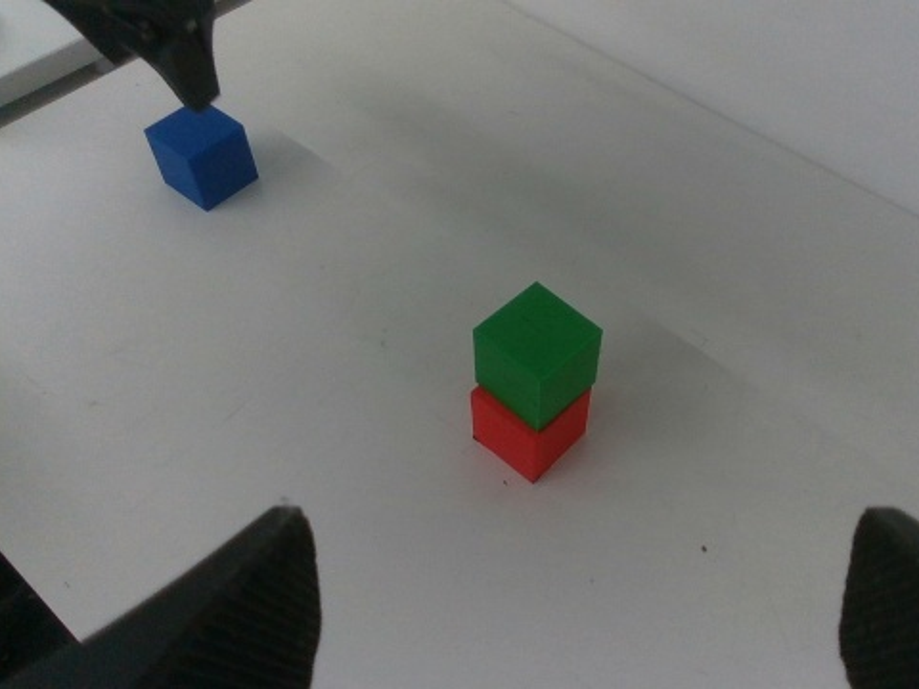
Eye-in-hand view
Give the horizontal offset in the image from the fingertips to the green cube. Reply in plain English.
I need to move sideways to line up with the green cube, and the move is 0.5 cm left.
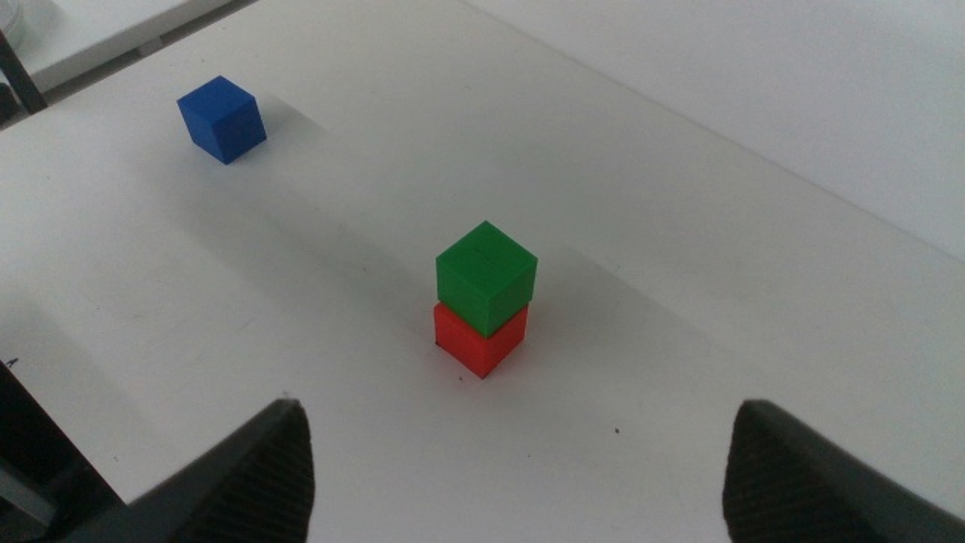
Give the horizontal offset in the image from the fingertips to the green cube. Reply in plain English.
I need to move sideways to line up with the green cube, and the move is 0.5 cm left.
